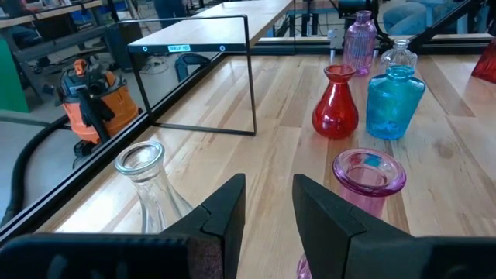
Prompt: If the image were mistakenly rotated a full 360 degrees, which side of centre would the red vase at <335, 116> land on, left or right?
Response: Right

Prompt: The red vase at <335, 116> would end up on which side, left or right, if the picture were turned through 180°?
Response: Left

